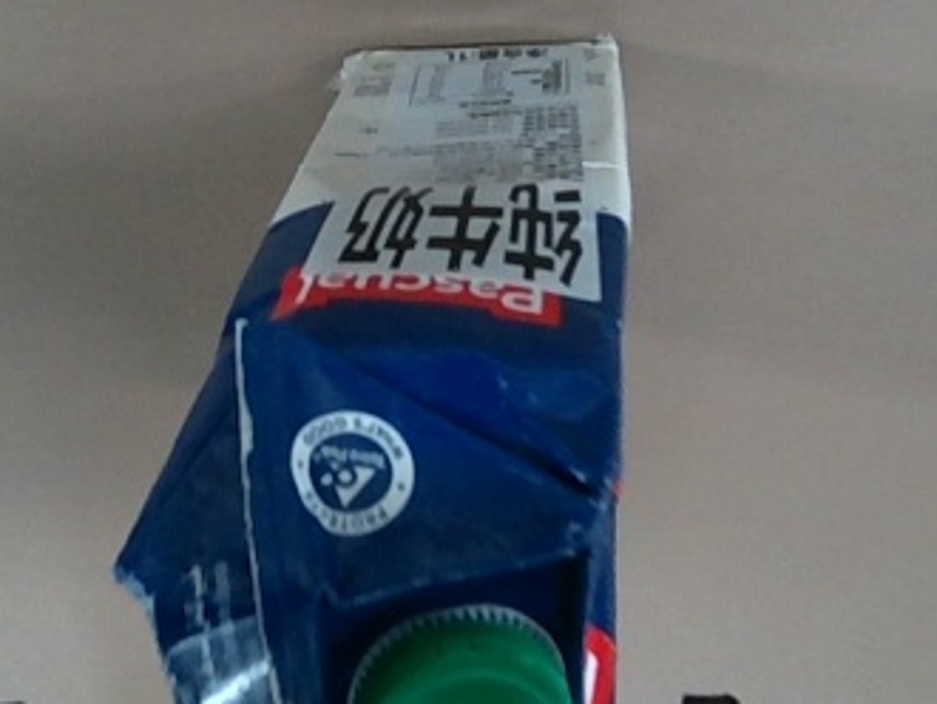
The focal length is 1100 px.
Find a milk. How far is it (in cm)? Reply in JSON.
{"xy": [424, 540], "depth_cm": 14.5}
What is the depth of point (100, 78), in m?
0.318
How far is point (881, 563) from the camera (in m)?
0.374
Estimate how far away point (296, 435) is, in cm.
15.1
